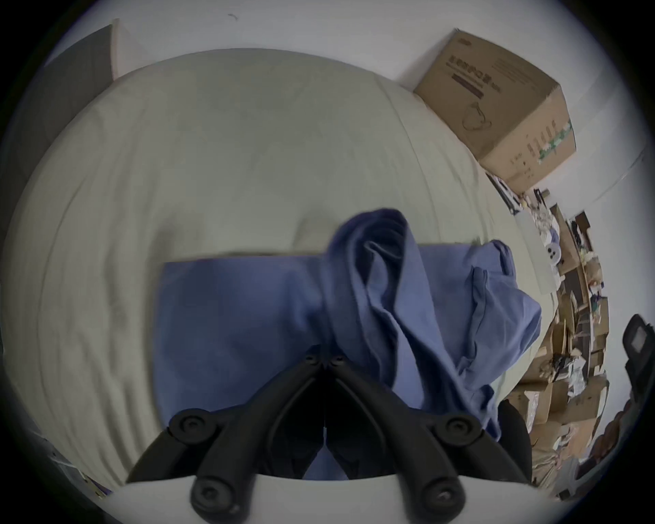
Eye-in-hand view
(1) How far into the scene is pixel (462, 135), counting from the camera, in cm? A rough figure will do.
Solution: 51 centimeters, roughly.
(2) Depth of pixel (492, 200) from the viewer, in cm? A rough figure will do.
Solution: 36 centimeters or so.
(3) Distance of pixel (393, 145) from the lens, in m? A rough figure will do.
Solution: About 0.26 meters from the camera.
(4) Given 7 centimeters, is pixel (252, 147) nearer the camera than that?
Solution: No
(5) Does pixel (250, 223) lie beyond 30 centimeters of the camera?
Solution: No
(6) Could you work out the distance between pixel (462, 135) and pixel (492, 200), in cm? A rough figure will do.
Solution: My estimate is 37 centimeters.
